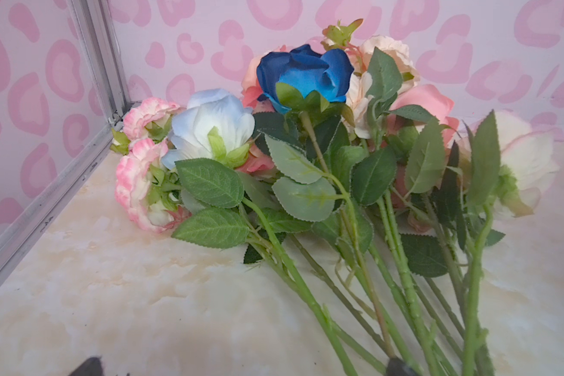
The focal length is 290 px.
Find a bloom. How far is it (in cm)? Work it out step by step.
Location: (213, 129)
Opposite edges: (171, 130), (253, 127)
Size in the image = √((253 - 171)² + (130 - 127)²) = 82 px
True size ≈ 6.7 cm
Distance from the camera = focal length · true size / size in the image = 290 · 6.7 / 82 = 23.7 cm
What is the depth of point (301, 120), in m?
0.225
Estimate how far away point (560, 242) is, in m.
0.261
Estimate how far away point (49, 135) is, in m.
0.366
